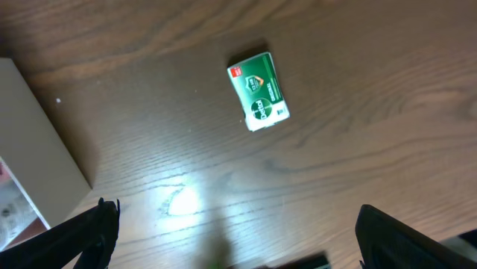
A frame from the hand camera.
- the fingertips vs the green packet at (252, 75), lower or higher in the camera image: Lower
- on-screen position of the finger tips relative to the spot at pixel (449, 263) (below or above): Above
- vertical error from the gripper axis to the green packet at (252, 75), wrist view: 1.4 cm up
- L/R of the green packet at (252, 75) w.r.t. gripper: Right
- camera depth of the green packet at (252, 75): 29.2 cm
